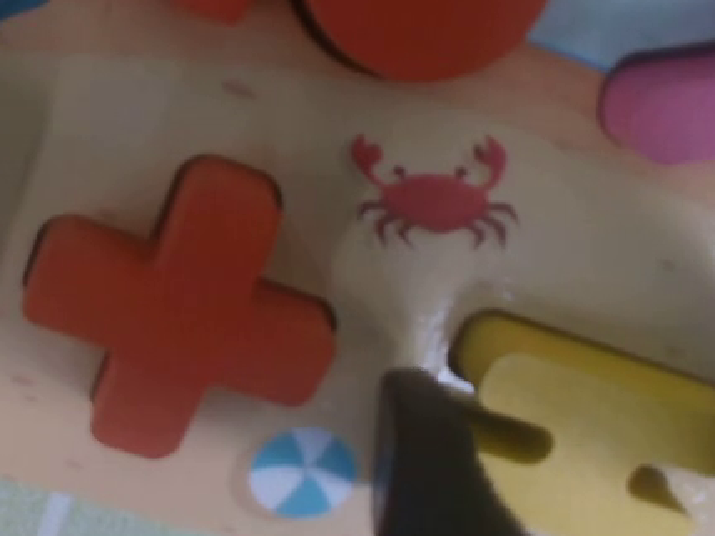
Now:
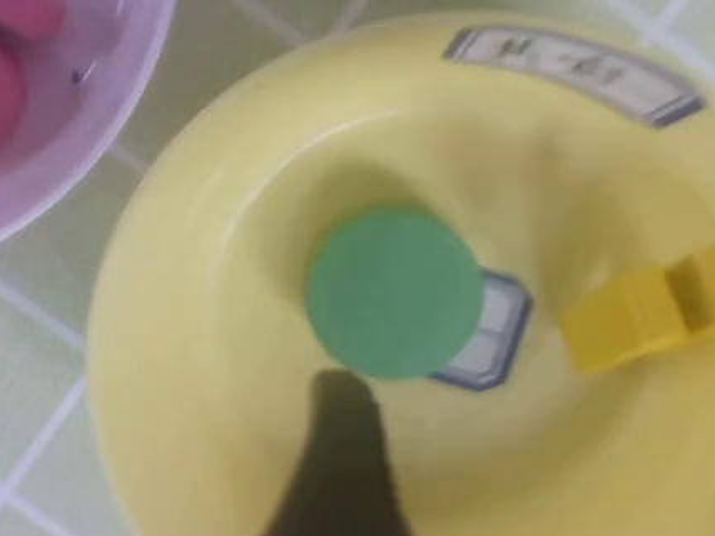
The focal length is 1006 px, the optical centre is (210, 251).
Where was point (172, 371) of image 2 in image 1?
out of view
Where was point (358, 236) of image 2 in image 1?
out of view
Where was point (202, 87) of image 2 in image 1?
out of view
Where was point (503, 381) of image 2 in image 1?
out of view
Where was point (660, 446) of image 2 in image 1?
out of view
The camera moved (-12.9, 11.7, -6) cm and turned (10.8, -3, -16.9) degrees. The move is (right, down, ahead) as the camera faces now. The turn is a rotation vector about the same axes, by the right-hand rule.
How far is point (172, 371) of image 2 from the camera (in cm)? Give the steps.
Match in image 1: out of view, so can't triangulate
Depth ≈ 20.5 cm
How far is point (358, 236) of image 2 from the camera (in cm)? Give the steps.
Match in image 1: out of view, so can't triangulate
Depth ≈ 20.8 cm
